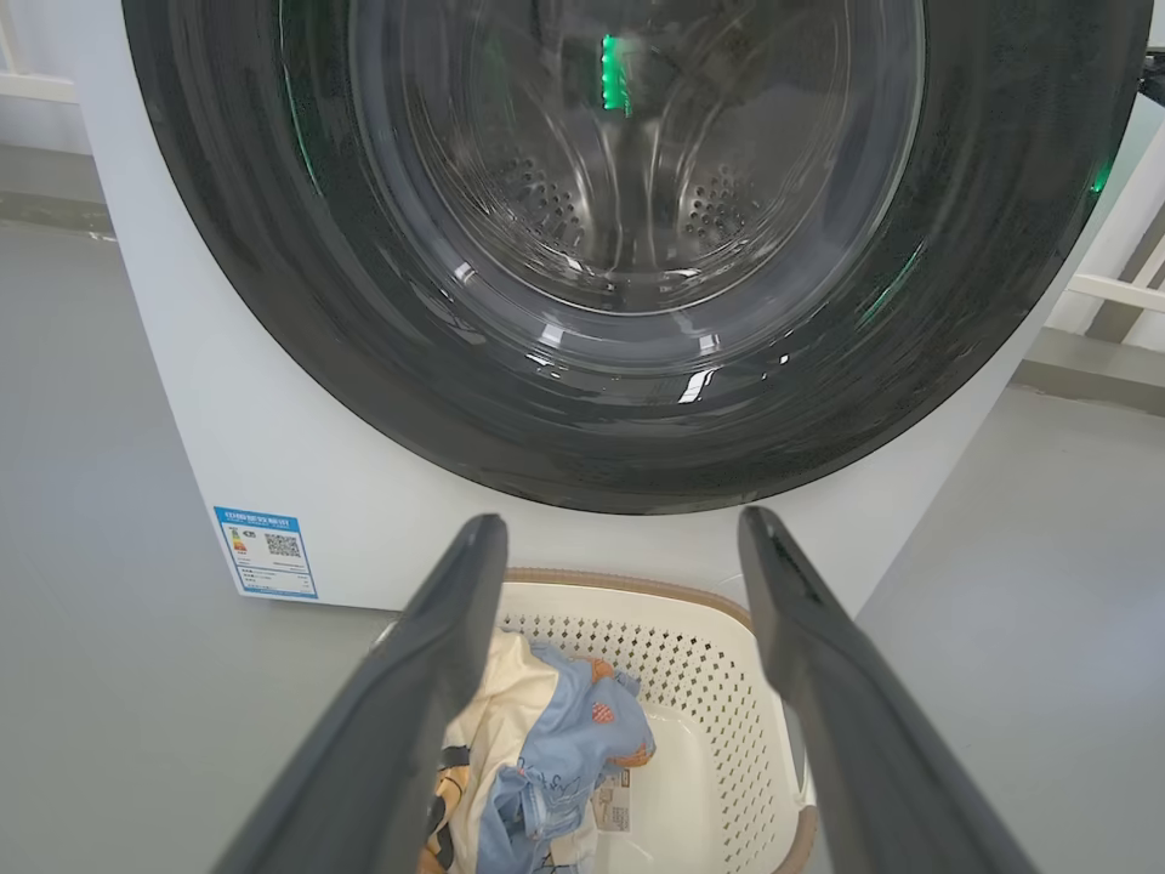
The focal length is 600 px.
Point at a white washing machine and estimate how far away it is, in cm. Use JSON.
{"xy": [595, 265], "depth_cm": 40.1}
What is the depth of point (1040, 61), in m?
0.260
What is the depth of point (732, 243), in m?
0.395
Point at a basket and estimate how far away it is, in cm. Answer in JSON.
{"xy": [723, 817], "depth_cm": 45.3}
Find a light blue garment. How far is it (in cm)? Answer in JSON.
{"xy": [540, 790], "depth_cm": 37.3}
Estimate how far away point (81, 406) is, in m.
0.690
